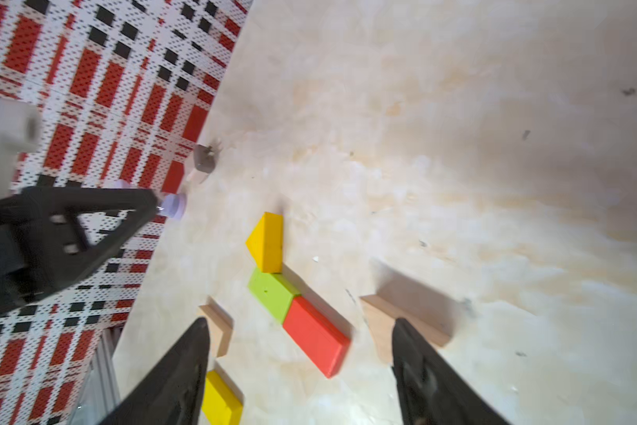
(1) Left or right of the claw is the lilac hourglass at <176, 204>?
A. left B. right
Solution: A
(2) what's the side-to-side gap from the fingers to the red-orange brick at <315, 339>
Solution: 0.6 in right
(3) Compute the up-down displacement of the red-orange brick at <315, 339> from the gripper's pointing axis in the tool frame.
A. 4.7 in up B. 4.7 in down
Solution: B
(4) How far ahead of the fingertips, in the direction they point, is the red-orange brick at <315, 339>?
A. 3.2 in B. 1.9 in
Solution: A
(5) In the approach direction, what's the distance between the fingertips and the lilac hourglass at <176, 204>?
A. 22.1 in B. 12.5 in
Solution: B
